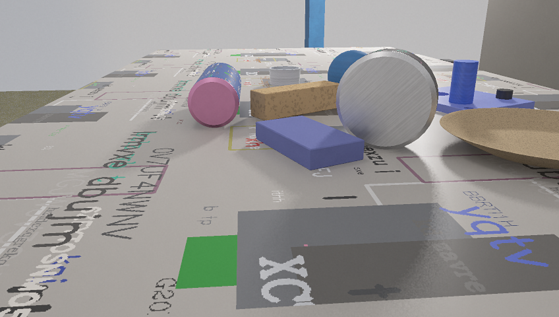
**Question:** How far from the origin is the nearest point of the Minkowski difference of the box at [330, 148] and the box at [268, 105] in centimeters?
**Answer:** 6 centimeters.

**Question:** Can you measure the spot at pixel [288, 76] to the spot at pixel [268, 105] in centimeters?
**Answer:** 22 centimeters.

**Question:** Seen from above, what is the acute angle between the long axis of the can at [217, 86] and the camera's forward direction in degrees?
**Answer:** 4 degrees.

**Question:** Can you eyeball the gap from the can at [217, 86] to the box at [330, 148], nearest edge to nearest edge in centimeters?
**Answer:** 5 centimeters.

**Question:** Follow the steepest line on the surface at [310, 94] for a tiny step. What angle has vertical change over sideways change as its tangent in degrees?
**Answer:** 90 degrees.

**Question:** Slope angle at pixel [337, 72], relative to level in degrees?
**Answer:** 76 degrees.

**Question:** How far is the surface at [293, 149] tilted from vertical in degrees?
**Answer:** 0 degrees.

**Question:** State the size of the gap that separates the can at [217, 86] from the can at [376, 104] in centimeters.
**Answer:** 11 centimeters.

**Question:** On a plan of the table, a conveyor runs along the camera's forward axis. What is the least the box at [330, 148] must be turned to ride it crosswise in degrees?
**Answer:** 62 degrees.

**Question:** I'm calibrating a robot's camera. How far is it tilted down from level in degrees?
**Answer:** 19 degrees.

